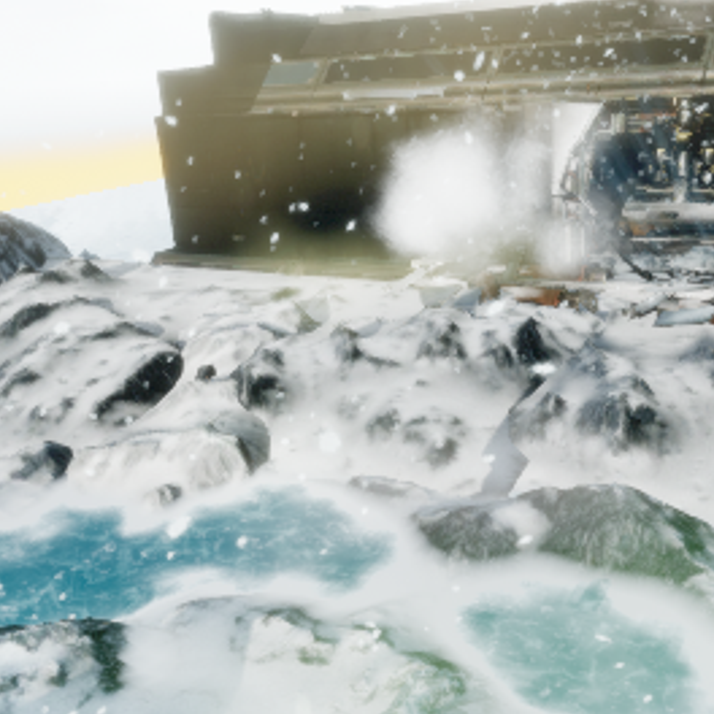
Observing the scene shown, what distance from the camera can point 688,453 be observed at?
30.5 feet

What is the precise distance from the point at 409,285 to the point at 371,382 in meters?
3.92

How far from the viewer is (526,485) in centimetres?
969

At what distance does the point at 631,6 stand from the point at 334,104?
560 centimetres

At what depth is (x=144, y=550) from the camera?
9727 millimetres

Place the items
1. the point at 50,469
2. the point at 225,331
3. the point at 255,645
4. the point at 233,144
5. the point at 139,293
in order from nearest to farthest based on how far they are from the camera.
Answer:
the point at 255,645, the point at 50,469, the point at 225,331, the point at 139,293, the point at 233,144

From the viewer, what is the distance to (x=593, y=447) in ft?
31.8

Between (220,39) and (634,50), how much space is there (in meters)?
9.23

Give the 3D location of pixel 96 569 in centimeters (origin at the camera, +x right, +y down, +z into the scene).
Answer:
(-275, 227, 946)

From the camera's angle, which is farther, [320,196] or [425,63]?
[425,63]

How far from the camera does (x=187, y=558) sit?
9.46 m

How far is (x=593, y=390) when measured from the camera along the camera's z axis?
1021cm

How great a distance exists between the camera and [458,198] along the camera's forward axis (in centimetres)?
1505

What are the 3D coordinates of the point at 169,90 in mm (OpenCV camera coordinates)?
(-3822, -5523, 18294)

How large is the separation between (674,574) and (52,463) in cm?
756

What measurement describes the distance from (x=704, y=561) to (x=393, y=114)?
10.0m

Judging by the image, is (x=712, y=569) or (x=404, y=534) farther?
(x=404, y=534)

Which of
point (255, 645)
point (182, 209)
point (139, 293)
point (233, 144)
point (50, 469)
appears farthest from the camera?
point (182, 209)

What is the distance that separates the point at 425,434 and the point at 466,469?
71 centimetres

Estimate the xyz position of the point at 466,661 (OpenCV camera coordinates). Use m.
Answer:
(0.93, 2.52, 7.11)

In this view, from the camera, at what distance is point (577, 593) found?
791cm

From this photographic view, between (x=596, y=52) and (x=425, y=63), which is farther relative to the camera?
(x=425, y=63)

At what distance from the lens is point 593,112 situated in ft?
41.9
